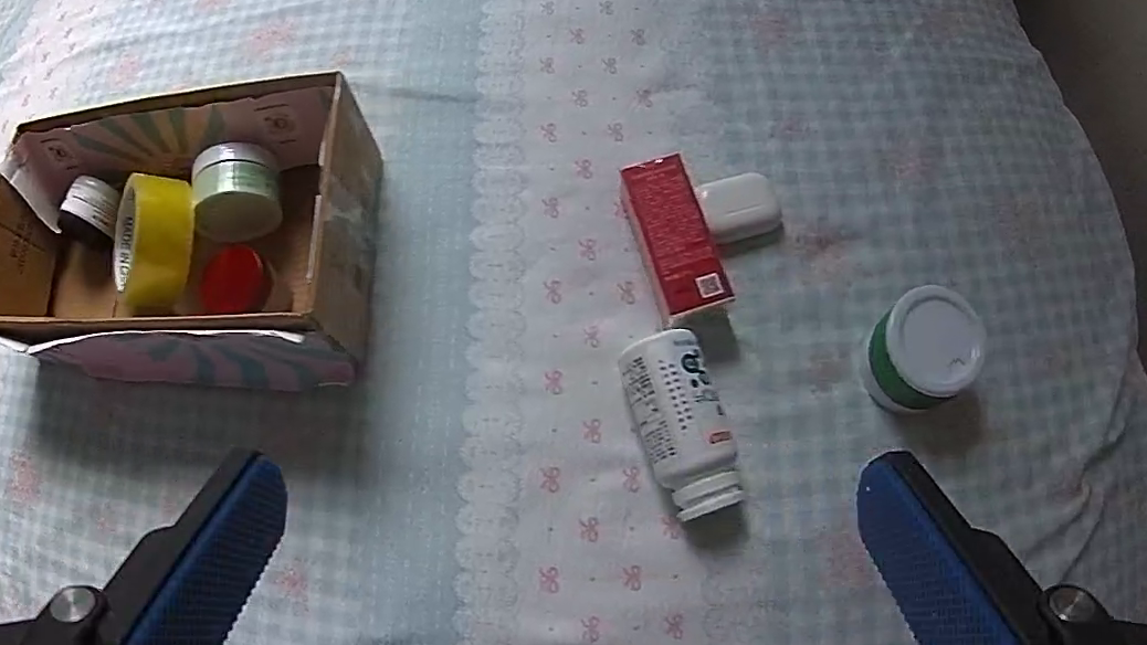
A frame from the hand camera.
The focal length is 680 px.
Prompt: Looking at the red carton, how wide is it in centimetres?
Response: About 4.4 cm

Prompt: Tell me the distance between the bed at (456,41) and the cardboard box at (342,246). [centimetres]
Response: About 22.3 cm

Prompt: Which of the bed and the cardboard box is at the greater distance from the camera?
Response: The bed

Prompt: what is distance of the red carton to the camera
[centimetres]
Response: About 41.1 cm

